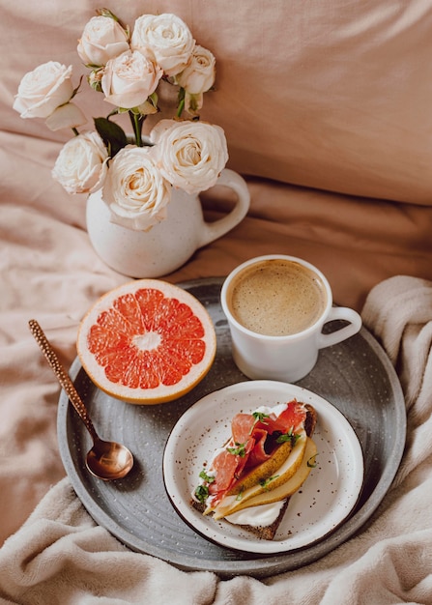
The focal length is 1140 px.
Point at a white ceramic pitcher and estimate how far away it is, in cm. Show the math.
Pixel: (163, 234)
Opposite edges: (96, 251), (248, 205)
Span in pixels = √((248 − 96)² + (251 − 205)²) = 159 px
True span ≈ 15.0 cm
Depth = focal length × true span ÷ span in pixels = 1140 × 15.0 ÷ 159 = 107.5 cm
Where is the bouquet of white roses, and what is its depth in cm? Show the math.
Pixel: (137, 98)
Opposite edges: (104, 9), (157, 221)
Span in pixels = √((157 − 104)² + (221 − 9)²) = 219 px
True span ≈ 18.5 cm
Depth = focal length × true span ÷ span in pixels = 1140 × 18.5 ÷ 219 = 96.3 cm
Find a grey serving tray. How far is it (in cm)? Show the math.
Pixel: (153, 426)
Opposite edges: (74, 487), (405, 412)
Span in pixels = √((405 − 74)² + (487 − 412)²) = 339 px
True span ≈ 29.9 cm
Depth = focal length × true span ÷ span in pixels = 1140 × 29.9 ÷ 339 = 100.5 cm
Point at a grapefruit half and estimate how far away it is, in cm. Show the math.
Pixel: (147, 342)
Opposite edges: (76, 347), (215, 337)
Span in pixels = √((215 − 76)² + (347 − 337)²) = 139 px
True span ≈ 12.3 cm
Depth = focal length × true span ÷ span in pixels = 1140 × 12.3 ÷ 139 = 100.9 cm
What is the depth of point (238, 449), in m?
0.93
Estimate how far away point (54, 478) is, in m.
0.99
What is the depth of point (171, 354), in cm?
100.0
